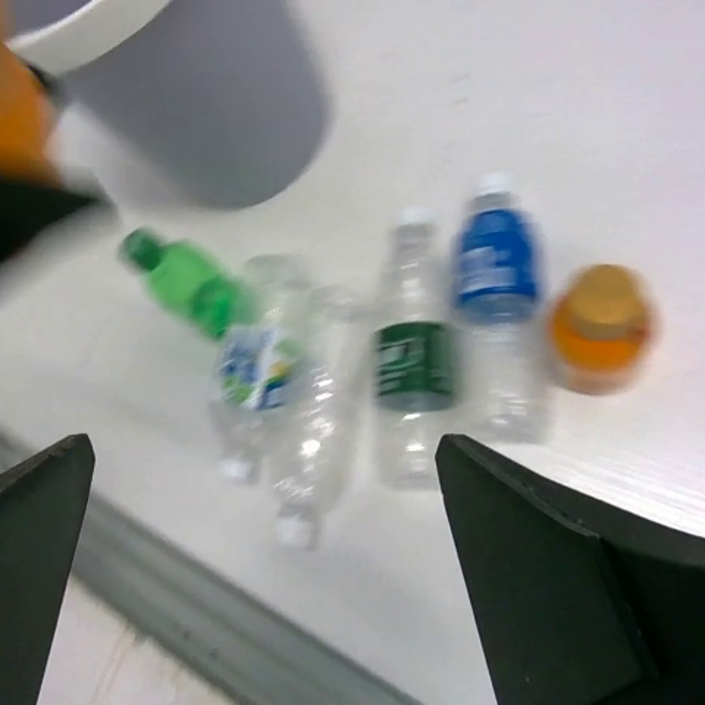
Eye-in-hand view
Q1. Tracing a straight line with your finger from the green bottle seen at (x=185, y=279) toward the blue-labelled bottle seen at (x=495, y=293), do you move right or left?
A1. Right

Q2. Taking error as where the robot ended minus where it should be, in image x increasing rightward: if it should be at the blue-labelled bottle seen at (x=495, y=293) but ended at the green bottle seen at (x=185, y=279), is the error positive or negative?
A2. Negative

